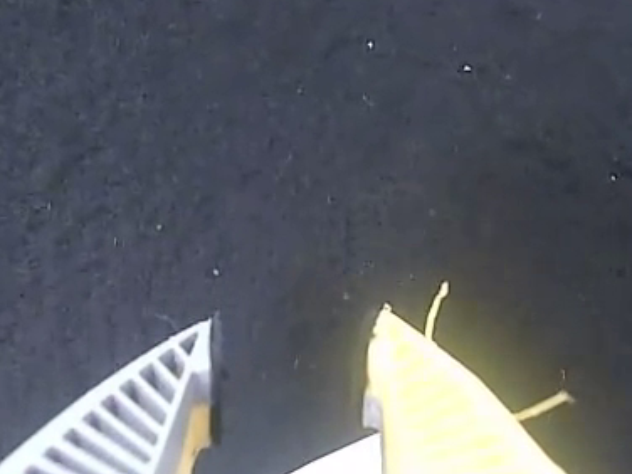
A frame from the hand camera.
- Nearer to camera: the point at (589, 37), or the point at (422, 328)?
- The point at (422, 328).
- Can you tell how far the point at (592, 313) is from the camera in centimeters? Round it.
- 18 cm.
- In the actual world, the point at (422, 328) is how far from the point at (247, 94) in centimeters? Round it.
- 7 cm.
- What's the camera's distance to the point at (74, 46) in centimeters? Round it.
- 20 cm.
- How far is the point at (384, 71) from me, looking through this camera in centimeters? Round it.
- 21 cm.
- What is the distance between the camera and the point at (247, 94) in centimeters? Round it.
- 20 cm.
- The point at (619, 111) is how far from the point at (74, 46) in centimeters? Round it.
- 14 cm.
